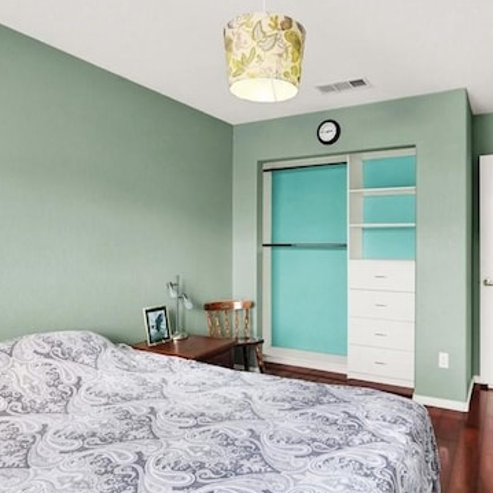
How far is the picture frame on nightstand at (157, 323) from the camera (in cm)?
316.2
